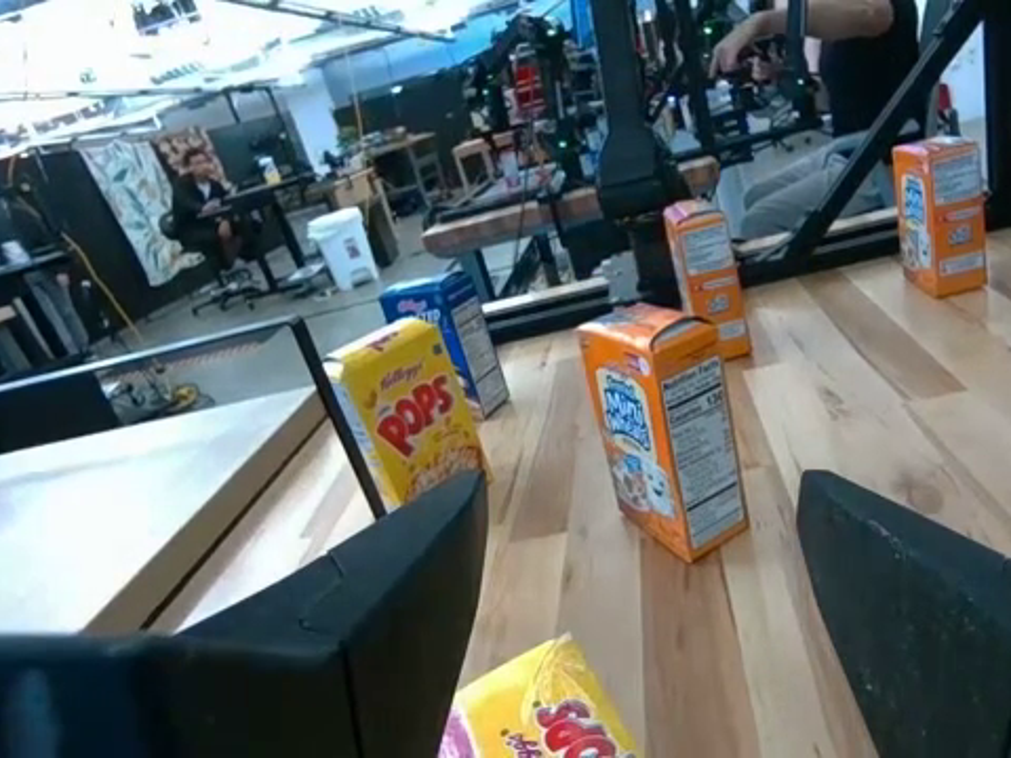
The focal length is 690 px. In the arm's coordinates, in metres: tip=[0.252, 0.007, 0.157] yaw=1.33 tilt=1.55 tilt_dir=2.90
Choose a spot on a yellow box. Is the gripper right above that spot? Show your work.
Yellow box: pixel (546, 719)
Going straight down, the gripper lands: below the picture
Gap right in the picture ≈ -0.033 m
Gap up in the picture ≈ 0.008 m
Picture right, in the arm's axes = (cos(yaw), sin(yaw)) = (cos(1.33), sin(1.33)) = (0.238, 0.971)
Picture up, in the arm's axes = (-sin(yaw), cos(yaw)) = (-0.971, 0.238)
Move = gap right · picture right + gap up · picture up = -0.033 · (0.238, 0.971) + 0.008 · (-0.971, 0.238) = (-0.016, -0.030) m
New position = tip + move = (0.252, 0.007) + (-0.016, -0.030) = (0.236, -0.023) m
Length of the move = √((-0.016)² + (-0.030)²) = 0.034 m
Lined up (within 0.02 m)? 0.034 ≥ 0.02, so no
